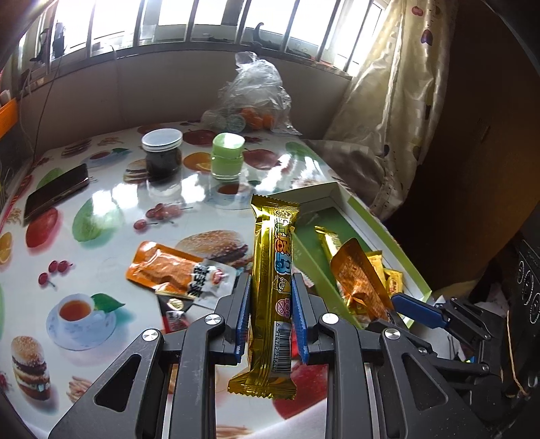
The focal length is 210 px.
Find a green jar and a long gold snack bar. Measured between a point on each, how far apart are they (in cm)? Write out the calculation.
Green jar: pixel (227, 145), depth ≈ 29.4 cm
Long gold snack bar: pixel (267, 378), depth ≈ 8.4 cm
Gap in the image plane ≈ 20.8 cm
Depth gap = 29.4 − 8.4 = 21.0 cm
Straight-line distance = √(gap in the image plane² + depth gap²) = √(20.8² + 21.0²) = 29.6 cm
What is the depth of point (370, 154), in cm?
60.8
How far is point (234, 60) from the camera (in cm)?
42.5
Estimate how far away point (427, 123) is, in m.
0.47
